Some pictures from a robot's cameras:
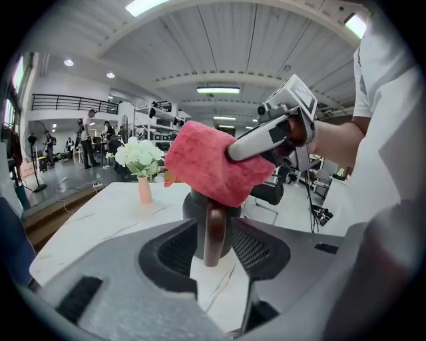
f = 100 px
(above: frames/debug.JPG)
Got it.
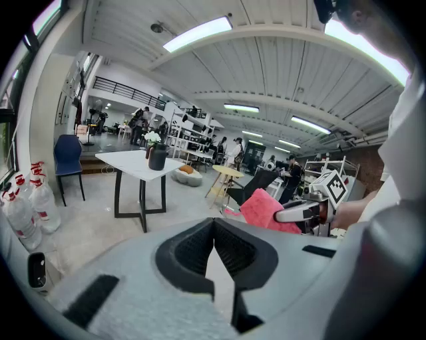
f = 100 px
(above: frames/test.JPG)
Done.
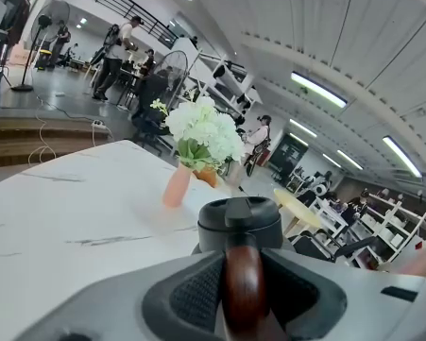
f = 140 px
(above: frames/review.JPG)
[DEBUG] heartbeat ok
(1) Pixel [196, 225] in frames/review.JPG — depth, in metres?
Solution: 0.383
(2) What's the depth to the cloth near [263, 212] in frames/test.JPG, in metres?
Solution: 0.203
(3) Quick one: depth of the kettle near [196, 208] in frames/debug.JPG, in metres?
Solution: 0.178
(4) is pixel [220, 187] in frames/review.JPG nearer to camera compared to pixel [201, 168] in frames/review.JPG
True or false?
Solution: false
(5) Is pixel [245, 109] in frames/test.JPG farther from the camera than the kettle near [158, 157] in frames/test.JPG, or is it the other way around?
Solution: pixel [245, 109] in frames/test.JPG
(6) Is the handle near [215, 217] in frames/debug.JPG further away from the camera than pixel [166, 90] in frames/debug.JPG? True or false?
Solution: false
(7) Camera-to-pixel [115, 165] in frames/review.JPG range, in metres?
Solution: 0.429
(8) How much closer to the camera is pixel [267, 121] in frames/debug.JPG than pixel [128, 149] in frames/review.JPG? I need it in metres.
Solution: 0.396
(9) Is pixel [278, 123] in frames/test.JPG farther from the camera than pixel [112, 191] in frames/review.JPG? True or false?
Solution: true
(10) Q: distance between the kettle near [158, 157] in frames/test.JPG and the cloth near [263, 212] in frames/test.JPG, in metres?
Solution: 0.779
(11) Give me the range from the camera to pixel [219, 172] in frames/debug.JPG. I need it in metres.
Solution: 0.129
